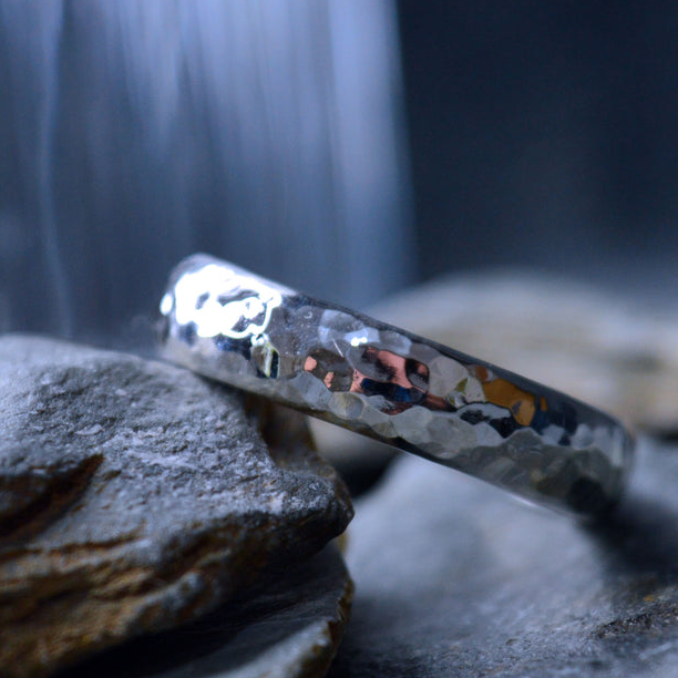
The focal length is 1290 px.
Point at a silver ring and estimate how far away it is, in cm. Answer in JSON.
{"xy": [393, 386], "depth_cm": 4.9}
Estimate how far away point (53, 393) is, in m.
0.050
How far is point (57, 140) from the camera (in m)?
0.080
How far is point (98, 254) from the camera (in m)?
0.084
